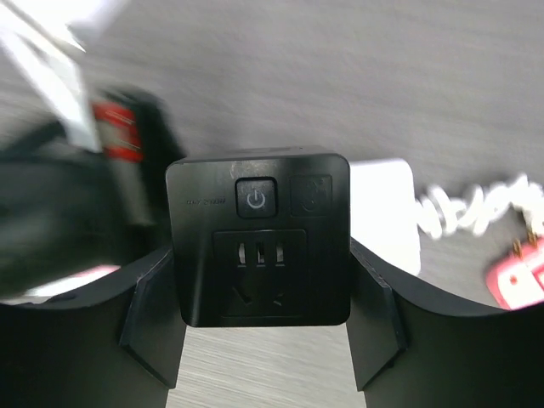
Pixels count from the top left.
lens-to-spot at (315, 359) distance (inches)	9.9
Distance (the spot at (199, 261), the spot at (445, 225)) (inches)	8.2
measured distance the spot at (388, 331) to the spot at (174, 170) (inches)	3.1
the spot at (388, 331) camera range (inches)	3.2
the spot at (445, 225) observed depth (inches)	9.9
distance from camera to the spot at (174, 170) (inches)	4.3
